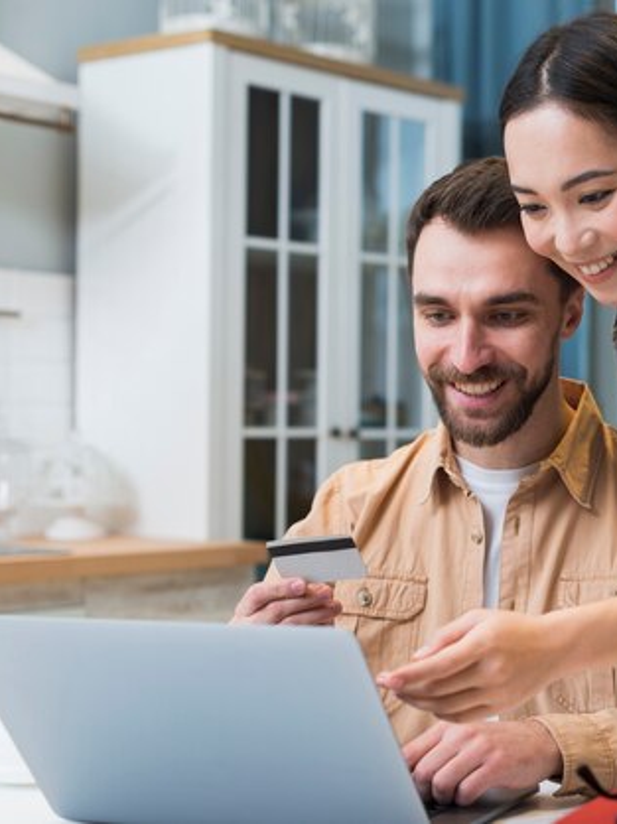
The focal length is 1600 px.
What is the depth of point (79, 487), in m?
3.510
